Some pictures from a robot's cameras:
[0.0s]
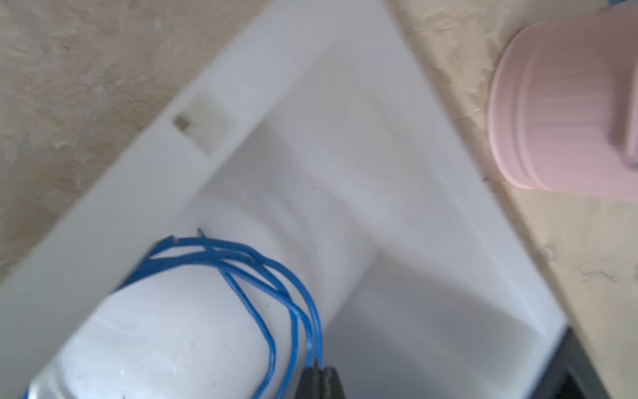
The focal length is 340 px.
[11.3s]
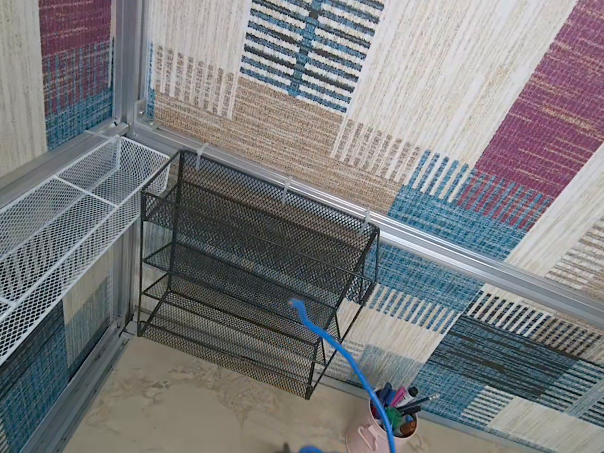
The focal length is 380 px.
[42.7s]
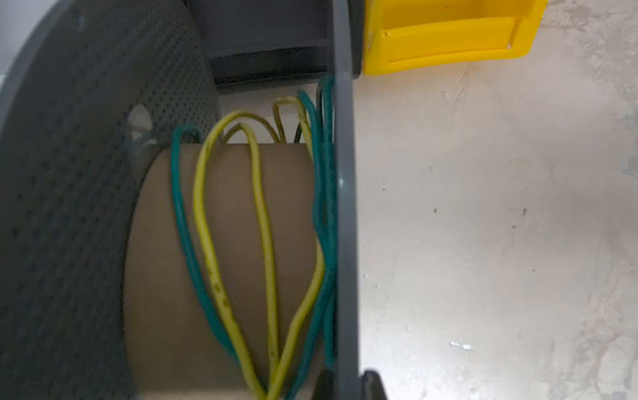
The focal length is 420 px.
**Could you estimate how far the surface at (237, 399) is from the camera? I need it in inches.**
About 5.2 inches.

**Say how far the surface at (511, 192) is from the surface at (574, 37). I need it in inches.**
About 5.1 inches.

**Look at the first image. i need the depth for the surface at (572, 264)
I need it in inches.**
About 10.3 inches.

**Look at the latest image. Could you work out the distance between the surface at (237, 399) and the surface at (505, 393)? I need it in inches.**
About 9.6 inches.

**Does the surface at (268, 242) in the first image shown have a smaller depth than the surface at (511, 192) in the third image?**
Yes.

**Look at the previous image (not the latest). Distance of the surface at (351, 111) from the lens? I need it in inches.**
About 21.9 inches.

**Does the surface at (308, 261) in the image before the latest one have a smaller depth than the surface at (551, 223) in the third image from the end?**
No.

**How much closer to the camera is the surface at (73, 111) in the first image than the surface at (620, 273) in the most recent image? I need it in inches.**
8.2 inches.

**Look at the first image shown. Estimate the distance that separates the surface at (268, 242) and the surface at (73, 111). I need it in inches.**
About 3.1 inches.

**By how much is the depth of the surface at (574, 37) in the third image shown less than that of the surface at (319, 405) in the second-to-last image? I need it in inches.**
17.4 inches.

